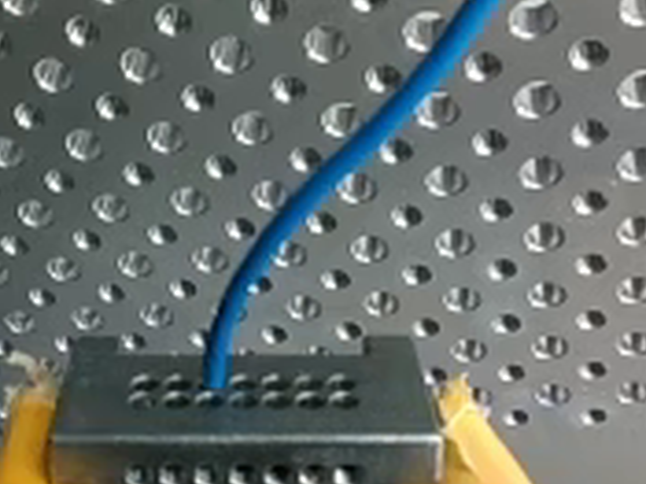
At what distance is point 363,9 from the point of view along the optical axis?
8.86 inches

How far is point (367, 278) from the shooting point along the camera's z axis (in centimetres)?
28.4

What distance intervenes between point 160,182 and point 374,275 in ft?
0.196

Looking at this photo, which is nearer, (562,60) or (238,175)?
(562,60)

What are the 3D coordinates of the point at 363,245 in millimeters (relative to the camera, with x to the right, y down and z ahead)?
(10, 1, 279)

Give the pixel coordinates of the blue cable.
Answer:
[411,101]

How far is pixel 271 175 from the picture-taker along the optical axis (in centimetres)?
25.9

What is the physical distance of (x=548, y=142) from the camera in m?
0.247

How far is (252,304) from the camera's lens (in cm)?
29.4

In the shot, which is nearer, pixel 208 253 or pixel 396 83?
pixel 396 83

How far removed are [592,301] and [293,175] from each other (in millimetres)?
83

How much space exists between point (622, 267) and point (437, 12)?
3.38 inches

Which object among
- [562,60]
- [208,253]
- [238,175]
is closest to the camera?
[562,60]

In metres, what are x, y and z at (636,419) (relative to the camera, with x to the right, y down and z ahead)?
(0.086, 0.049, 0.315)

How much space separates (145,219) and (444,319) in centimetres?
8.2

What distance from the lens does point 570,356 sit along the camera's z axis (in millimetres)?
299

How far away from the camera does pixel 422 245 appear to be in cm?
27.4

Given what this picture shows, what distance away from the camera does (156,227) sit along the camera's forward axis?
27.9 cm
